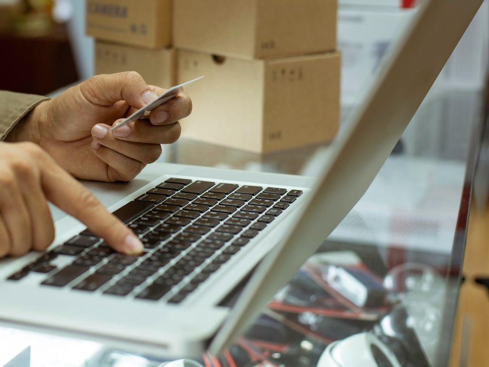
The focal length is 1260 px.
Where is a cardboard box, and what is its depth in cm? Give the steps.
Position in the image: (255, 6)
Endpoints: (174, 5), (336, 7)
Size in the image = sqrt((336 - 174)**2 + (7 - 5)**2) = 162 px
True size ~ 17.5 cm
Distance from the camera = focal length * true size / size in the image = 1260 * 17.5 / 162 = 136.1 cm
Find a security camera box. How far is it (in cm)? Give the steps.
Position in the image: (263, 100)
Endpoints: (194, 98), (338, 102)
Size in the image = sqrt((338 - 194)**2 + (102 - 98)**2) = 144 px
True size ~ 15.7 cm
Distance from the camera = focal length * true size / size in the image = 1260 * 15.7 / 144 = 137.4 cm
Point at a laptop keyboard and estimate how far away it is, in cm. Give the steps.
Position in the image: (169, 240)
Endpoints: (8, 279), (302, 191)
Size in the image = sqrt((302 - 8)**2 + (279 - 191)**2) = 307 px
True size ~ 22.6 cm
Distance from the camera = focal length * true size / size in the image = 1260 * 22.6 / 307 = 92.8 cm
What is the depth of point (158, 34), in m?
1.418
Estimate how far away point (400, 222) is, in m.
1.298
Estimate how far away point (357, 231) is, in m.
1.234
